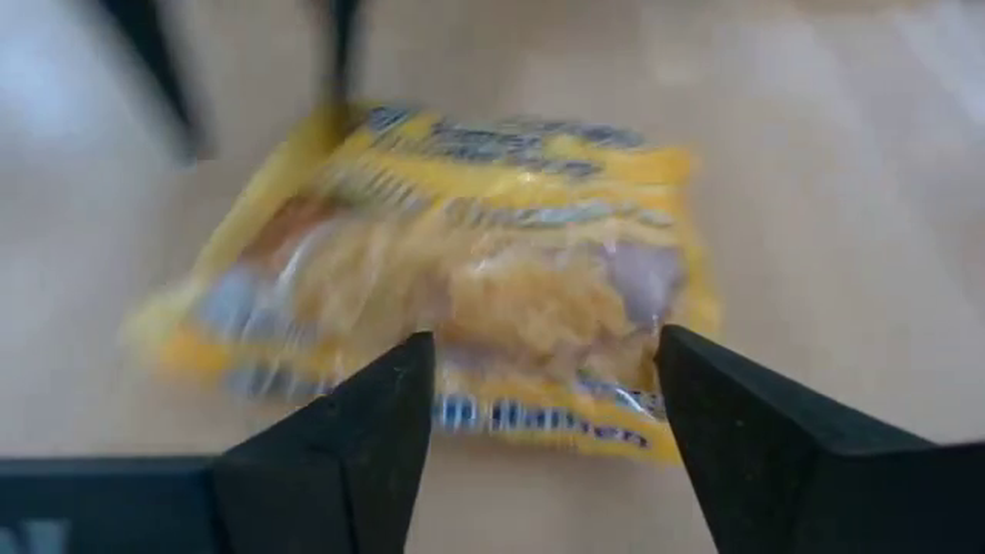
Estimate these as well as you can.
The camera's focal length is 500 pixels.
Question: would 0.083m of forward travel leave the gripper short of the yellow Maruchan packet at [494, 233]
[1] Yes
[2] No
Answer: [2]

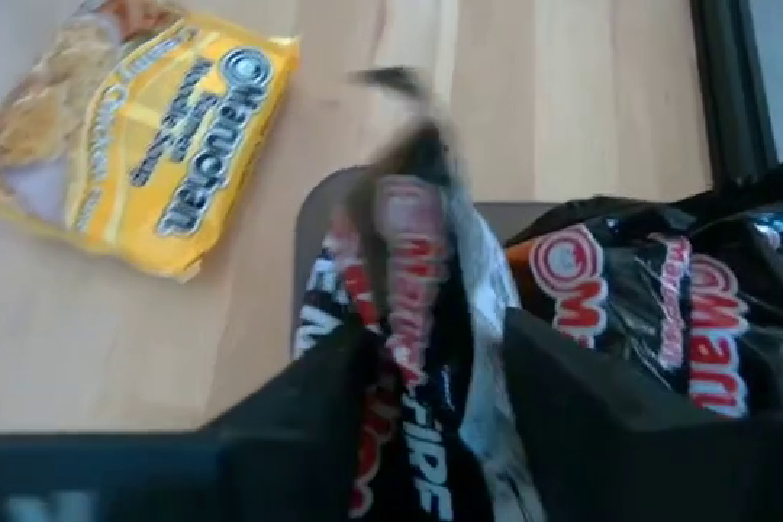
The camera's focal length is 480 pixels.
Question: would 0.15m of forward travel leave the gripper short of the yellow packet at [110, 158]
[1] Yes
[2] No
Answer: [2]

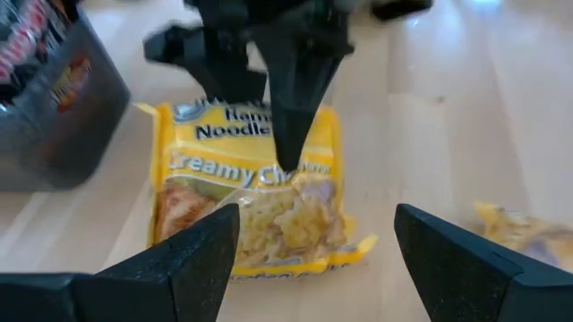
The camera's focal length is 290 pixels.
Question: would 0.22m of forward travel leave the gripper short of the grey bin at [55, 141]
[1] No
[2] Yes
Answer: [1]

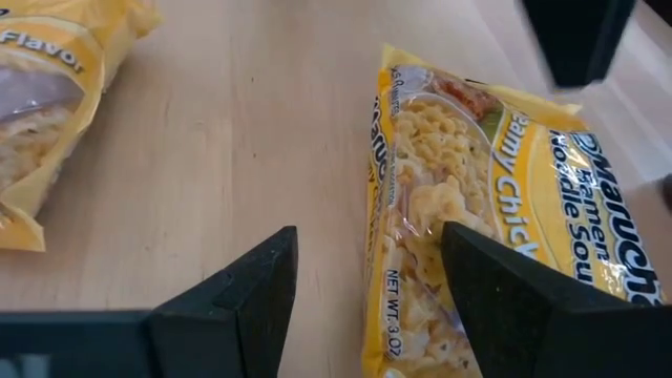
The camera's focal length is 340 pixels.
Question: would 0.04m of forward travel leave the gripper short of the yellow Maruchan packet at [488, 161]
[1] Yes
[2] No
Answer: [2]

